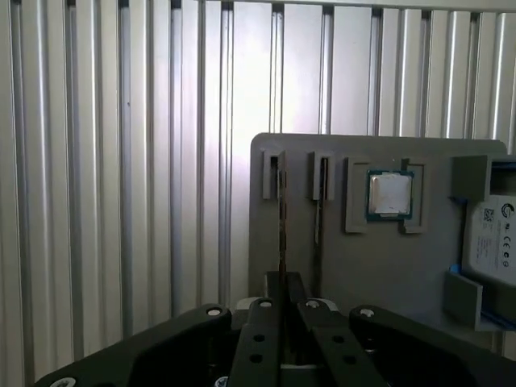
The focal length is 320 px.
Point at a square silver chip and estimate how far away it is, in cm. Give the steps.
Position in the image: (389, 187)
Endpoints: (389, 216), (391, 173)
Span in pixels = √((391 − 389)² + (216 − 173)²) = 43 px
Real span ≈ 3.3 cm
Distance = focal length × real span / span in pixels = 320 × 3.3 / 43 = 24.6 cm
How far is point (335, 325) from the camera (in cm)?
9.8
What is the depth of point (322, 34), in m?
0.24
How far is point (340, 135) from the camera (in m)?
0.24
